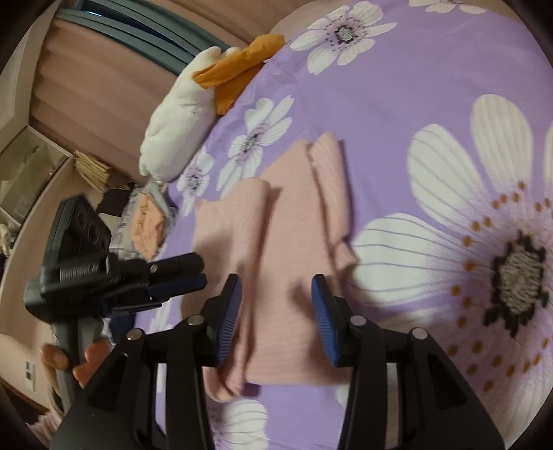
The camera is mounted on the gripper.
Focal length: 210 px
Q1. Give me the depth of the point at (150,251).
A1. Roughly 73.4 cm.

Q2. Quick one: depth of the point at (224,110)?
A2. Roughly 50.5 cm.

Q3. How far do you reckon the point at (221,190) is from the point at (208,351)?
A3. Roughly 38.9 cm.

Q4. Are the camera and the point at (228,374) less than 7.2 cm apart?
A4. No.

Q5. How far from the camera would you say the point at (138,127) is?
A5. Roughly 116.0 cm.

Q6. I'd like to know the distance between the point at (138,127) and the point at (228,374).
A6. Roughly 163.6 cm.

Q7. Estimate the distance from the camera to the point at (208,351).
A7. Roughly 6.6 cm.

